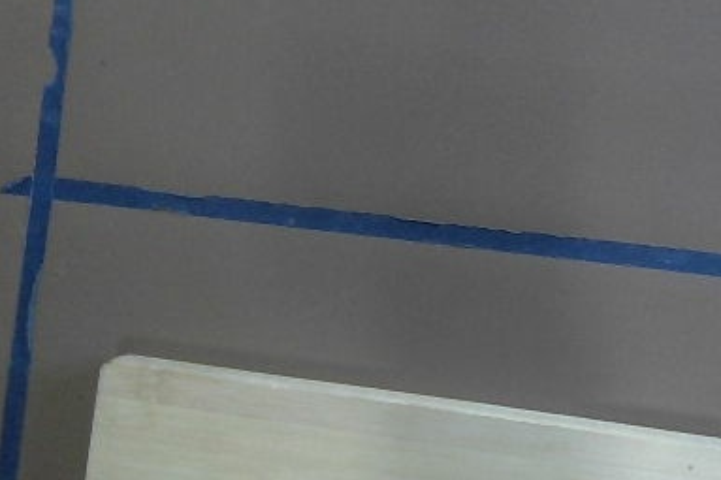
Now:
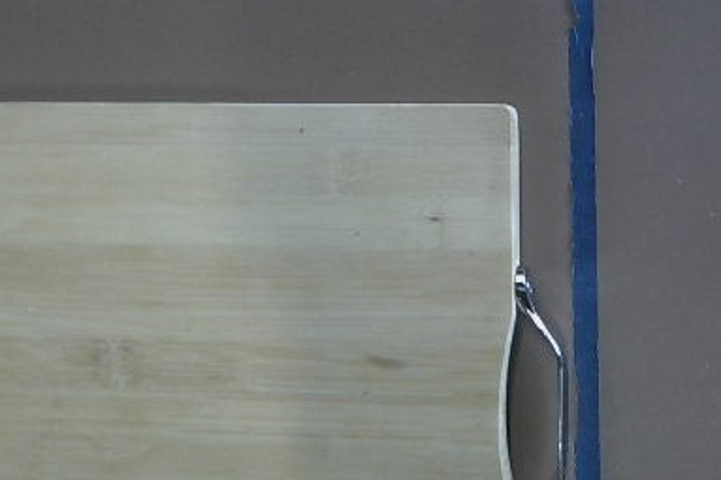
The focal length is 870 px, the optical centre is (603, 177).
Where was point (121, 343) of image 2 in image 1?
out of view
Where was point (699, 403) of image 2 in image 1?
out of view
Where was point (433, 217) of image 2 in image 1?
out of view
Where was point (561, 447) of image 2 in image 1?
out of view
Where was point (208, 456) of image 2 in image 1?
out of view
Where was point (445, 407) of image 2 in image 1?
out of view
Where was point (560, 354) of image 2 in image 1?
out of view
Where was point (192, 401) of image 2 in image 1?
out of view
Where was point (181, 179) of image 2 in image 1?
out of view
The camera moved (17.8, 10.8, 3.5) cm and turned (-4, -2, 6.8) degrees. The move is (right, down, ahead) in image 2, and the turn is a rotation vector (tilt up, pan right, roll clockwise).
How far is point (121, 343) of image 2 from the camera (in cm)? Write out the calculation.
Same point in image 1: out of view, so can't triangulate
Depth ≈ 34.5 cm
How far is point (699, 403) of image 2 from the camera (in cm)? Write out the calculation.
Same point in image 1: out of view, so can't triangulate
Depth ≈ 34.3 cm
